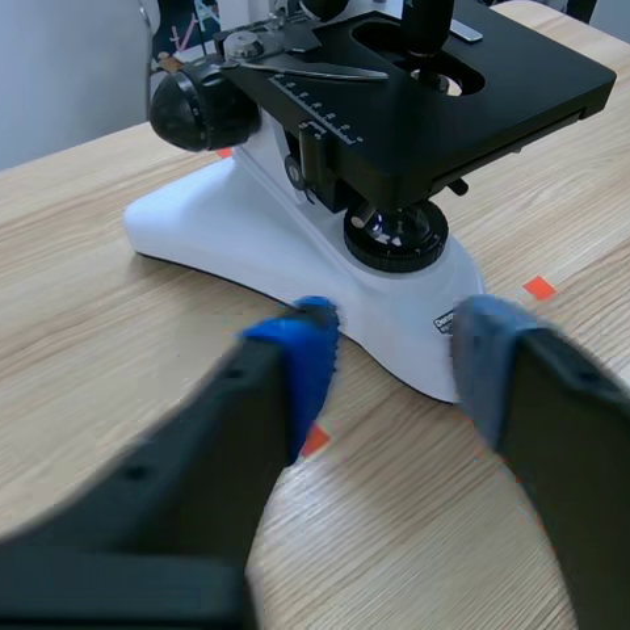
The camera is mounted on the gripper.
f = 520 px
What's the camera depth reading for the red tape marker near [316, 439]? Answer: 32.5 cm
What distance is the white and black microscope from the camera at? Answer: 20.6 cm
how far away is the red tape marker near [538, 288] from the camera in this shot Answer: 40.4 cm
